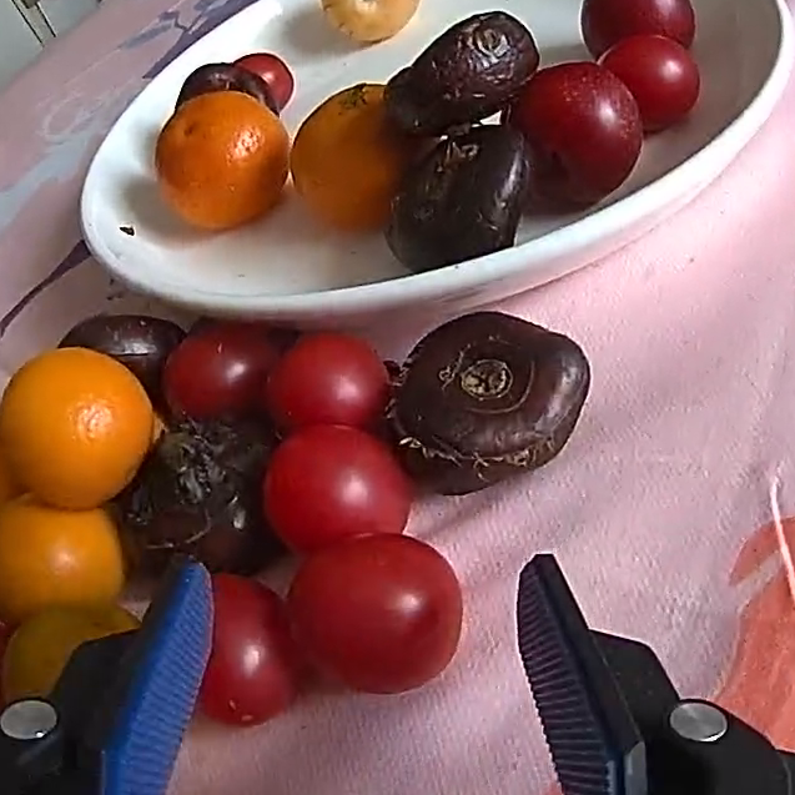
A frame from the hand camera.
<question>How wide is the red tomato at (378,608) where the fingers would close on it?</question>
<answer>~3 centimetres</answer>
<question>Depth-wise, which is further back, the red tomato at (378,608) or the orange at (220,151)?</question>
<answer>The orange</answer>
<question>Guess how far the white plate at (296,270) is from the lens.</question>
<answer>~23 centimetres</answer>
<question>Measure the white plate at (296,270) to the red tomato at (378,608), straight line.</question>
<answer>~13 centimetres</answer>
